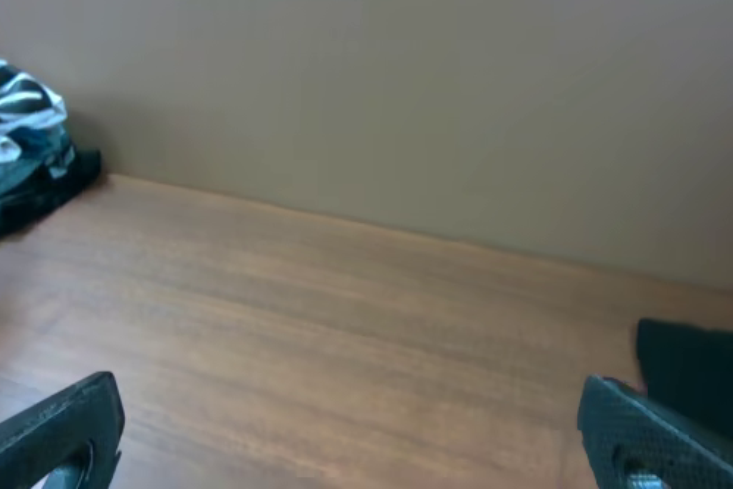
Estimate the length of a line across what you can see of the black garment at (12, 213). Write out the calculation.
Real span: about 5.0 cm
Edge pixels: (2, 195), (21, 230)
Span in pixels = sqrt((21 - 2)^2 + (230 - 195)^2) = 40 px
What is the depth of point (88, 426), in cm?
8.2
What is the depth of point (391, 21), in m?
0.540
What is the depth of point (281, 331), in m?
0.439
